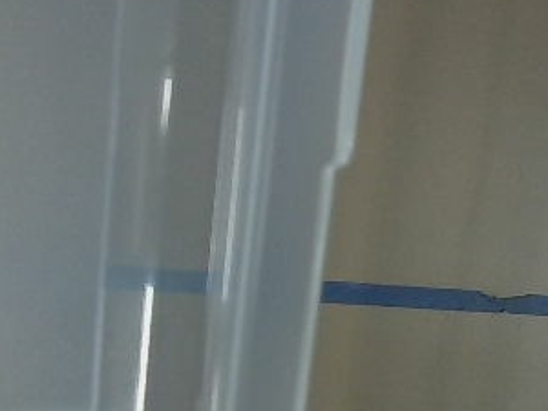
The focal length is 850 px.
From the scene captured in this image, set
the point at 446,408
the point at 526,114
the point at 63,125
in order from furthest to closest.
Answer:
the point at 446,408, the point at 526,114, the point at 63,125

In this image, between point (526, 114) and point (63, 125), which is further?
point (526, 114)

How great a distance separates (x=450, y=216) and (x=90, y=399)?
6.61 inches

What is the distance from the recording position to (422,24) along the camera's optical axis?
33.9 centimetres

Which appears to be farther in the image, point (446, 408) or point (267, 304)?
point (446, 408)

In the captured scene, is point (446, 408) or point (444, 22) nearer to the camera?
point (444, 22)

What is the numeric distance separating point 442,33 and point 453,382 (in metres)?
0.157

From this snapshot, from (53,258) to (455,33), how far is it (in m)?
0.182

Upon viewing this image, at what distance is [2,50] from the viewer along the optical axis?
0.320 meters

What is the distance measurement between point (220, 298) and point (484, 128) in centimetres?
13.2

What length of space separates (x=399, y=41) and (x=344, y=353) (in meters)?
0.135

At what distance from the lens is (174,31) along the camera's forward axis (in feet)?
1.072

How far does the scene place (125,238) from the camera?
343mm

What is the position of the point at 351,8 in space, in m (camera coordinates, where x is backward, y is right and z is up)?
(-0.334, 0.031, 0.077)

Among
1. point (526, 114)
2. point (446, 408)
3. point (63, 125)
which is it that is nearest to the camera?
point (63, 125)

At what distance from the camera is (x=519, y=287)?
0.375 m

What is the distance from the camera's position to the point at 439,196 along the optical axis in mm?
358

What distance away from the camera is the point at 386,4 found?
1.100 feet

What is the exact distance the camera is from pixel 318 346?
36.6cm

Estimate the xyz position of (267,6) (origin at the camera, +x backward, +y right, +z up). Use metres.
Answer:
(-0.329, -0.002, 0.076)

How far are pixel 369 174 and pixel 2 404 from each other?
174mm

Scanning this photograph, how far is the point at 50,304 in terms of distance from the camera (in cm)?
34.5

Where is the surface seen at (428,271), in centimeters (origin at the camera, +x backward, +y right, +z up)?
(-36.6, 6.7, -2.9)
